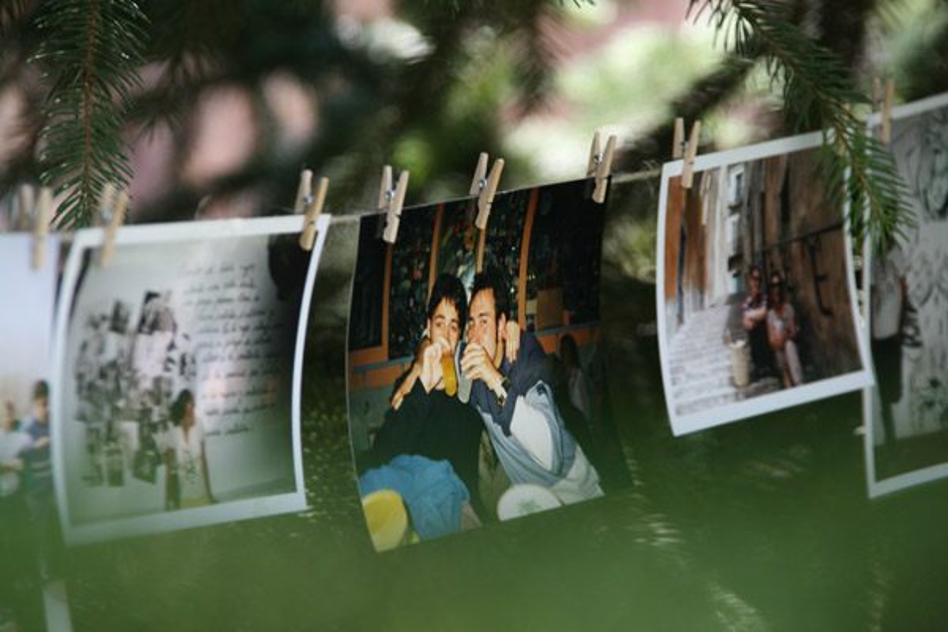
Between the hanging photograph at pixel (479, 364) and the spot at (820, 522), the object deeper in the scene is the spot at (820, 522).
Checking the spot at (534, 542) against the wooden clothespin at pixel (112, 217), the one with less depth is the wooden clothespin at pixel (112, 217).
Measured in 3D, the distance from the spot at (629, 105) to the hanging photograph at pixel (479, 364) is 14.6 centimeters.
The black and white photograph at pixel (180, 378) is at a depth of 60.0 centimeters.
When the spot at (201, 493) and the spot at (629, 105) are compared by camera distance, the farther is the spot at (629, 105).
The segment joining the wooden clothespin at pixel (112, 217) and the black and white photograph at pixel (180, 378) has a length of 6.5 centimeters.
